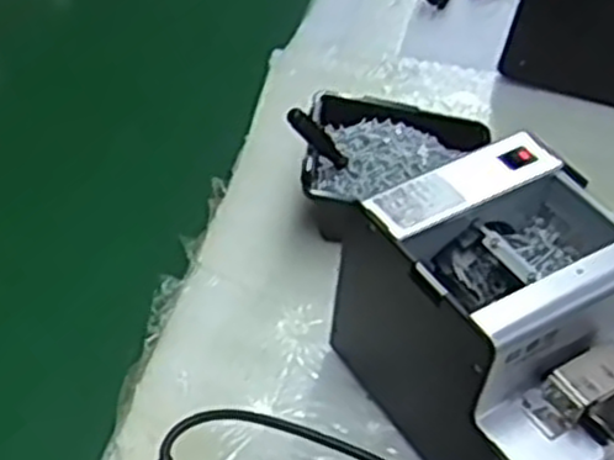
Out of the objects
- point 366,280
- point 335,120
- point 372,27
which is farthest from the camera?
point 372,27

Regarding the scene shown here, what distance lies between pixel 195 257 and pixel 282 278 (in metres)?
0.071

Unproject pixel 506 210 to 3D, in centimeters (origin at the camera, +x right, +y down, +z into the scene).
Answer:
(12.3, -1.1, 58.3)

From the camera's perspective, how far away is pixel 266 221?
0.706 m

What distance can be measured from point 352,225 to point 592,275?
135 mm

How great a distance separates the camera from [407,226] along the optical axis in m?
0.514

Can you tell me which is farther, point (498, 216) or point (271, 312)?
point (271, 312)

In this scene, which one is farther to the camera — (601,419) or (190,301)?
(190,301)

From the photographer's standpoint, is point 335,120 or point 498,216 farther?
point 335,120

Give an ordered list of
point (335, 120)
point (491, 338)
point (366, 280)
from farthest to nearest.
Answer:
point (335, 120) > point (366, 280) > point (491, 338)

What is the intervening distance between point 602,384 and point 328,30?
53.2 centimetres

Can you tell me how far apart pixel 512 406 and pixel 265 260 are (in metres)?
0.239

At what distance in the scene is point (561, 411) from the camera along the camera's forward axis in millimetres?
498

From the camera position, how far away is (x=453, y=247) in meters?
0.562

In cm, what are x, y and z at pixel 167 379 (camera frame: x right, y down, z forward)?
(-9.5, 10.1, 59.6)

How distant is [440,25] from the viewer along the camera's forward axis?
934mm

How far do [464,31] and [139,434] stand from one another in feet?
1.826

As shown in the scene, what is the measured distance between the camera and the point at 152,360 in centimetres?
60.6

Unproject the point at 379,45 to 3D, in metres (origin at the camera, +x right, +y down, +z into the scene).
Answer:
(0.067, -0.175, 0.892)

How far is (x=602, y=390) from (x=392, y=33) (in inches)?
19.96

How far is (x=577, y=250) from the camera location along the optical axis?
0.563 meters

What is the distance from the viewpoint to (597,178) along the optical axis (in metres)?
0.817

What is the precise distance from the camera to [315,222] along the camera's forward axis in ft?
2.319
